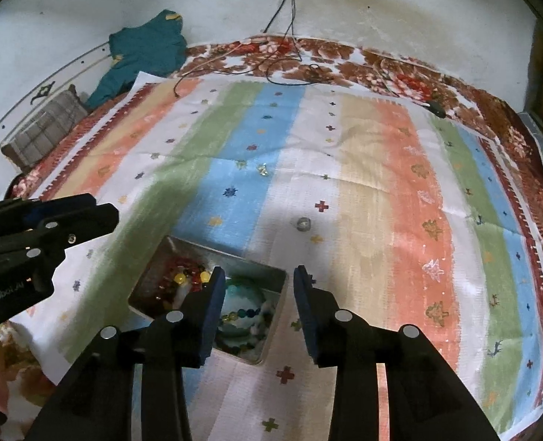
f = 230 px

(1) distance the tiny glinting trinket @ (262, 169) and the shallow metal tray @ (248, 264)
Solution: Approximately 20.1 cm.
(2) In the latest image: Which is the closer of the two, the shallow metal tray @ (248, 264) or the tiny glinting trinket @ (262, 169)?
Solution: The shallow metal tray.
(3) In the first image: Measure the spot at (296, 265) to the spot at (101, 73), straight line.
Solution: Approximately 123.1 cm.
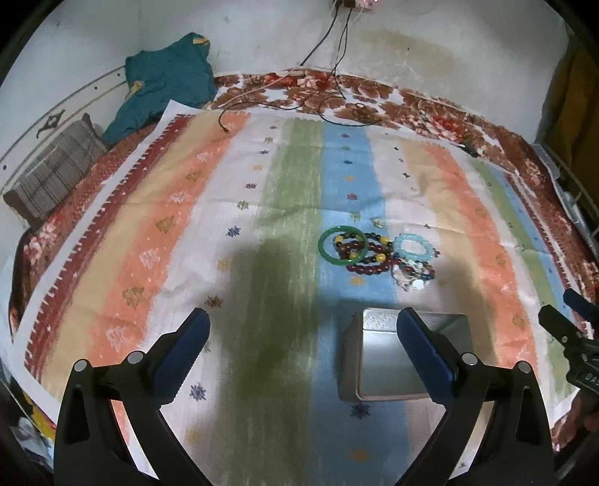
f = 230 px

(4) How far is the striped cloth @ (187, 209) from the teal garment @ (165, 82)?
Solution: Approximately 61.8 cm.
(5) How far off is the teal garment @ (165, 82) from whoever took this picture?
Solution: Approximately 54.7 cm.
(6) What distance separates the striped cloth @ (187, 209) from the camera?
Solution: Approximately 36.2 cm.
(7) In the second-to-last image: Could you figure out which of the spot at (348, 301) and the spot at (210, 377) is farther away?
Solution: The spot at (348, 301).
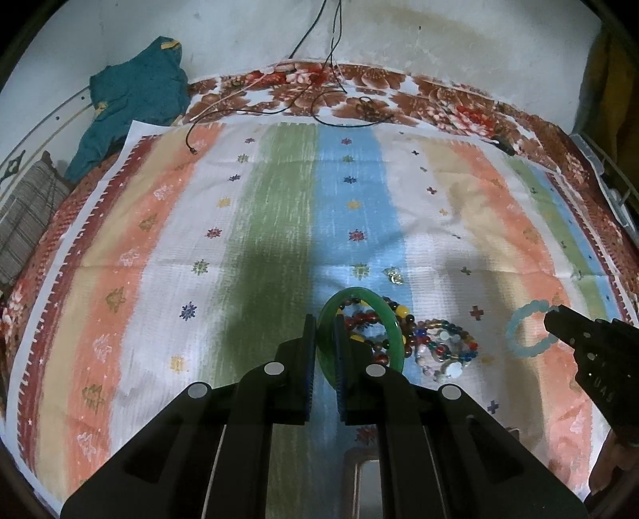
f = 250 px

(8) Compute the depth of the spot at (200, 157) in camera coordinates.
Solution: Approximately 41.0 cm.
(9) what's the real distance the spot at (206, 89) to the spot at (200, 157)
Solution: Approximately 42.3 cm.
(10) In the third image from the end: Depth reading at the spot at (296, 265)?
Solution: Approximately 27.8 cm.
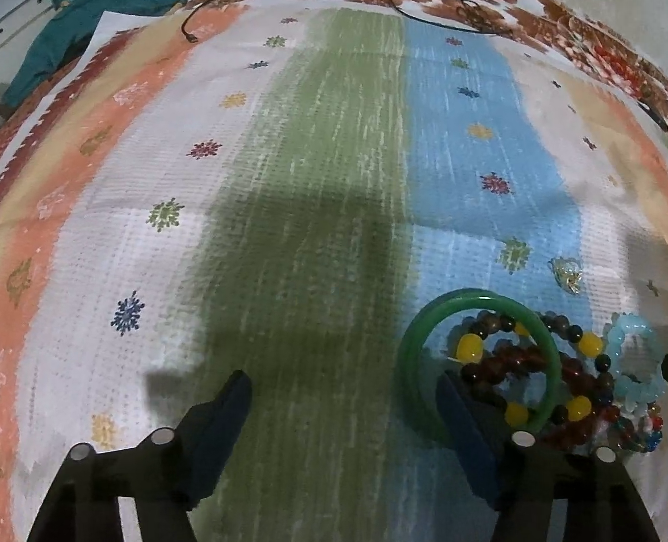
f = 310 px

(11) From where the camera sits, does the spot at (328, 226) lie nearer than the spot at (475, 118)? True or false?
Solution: True.
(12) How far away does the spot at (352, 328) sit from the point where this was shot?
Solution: Approximately 13.2 cm.
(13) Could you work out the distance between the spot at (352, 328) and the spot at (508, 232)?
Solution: Approximately 10.4 cm.
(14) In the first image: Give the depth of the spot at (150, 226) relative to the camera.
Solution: Approximately 31.0 cm.
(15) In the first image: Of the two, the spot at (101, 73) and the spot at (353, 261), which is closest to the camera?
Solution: The spot at (353, 261).
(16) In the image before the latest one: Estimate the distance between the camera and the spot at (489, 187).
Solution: Approximately 40.1 cm.
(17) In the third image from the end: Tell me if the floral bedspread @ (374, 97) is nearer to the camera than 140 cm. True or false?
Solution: True.
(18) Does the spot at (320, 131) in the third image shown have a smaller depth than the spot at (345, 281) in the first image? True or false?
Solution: False.
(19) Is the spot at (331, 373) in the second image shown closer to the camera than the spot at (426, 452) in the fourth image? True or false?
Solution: False.
